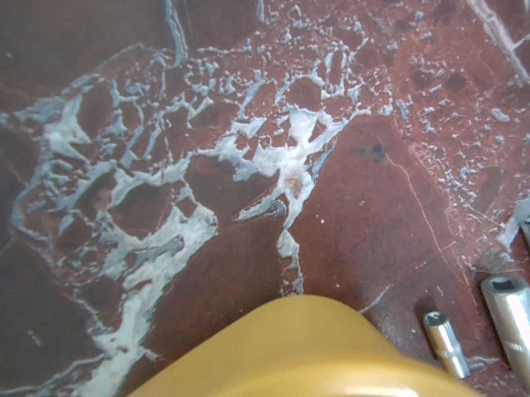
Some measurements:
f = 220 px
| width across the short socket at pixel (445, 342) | 1.1 centimetres |
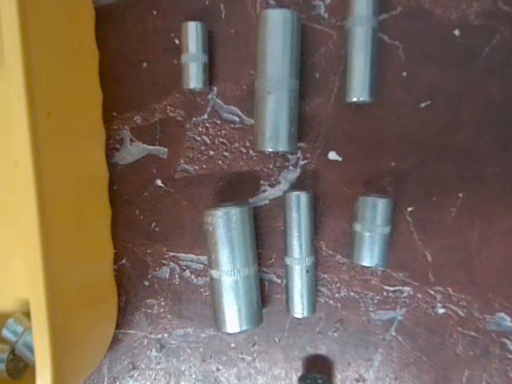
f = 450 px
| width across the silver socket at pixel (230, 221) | 2.0 centimetres |
